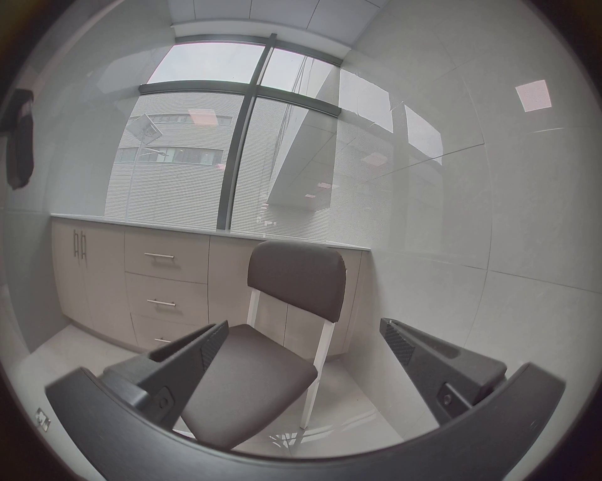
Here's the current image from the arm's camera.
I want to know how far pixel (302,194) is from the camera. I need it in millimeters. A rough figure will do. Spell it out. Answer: One thousand two hundred nineteen millimetres.
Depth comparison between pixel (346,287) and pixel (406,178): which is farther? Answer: Pixel (346,287).
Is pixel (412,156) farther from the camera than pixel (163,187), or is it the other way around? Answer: Pixel (163,187).
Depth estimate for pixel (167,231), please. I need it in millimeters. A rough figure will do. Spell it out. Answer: Five hundred seventy-eight millimetres.
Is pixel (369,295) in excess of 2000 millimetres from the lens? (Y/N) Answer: N.
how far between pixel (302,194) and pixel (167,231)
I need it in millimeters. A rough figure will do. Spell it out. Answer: Nine hundred twenty-five millimetres.
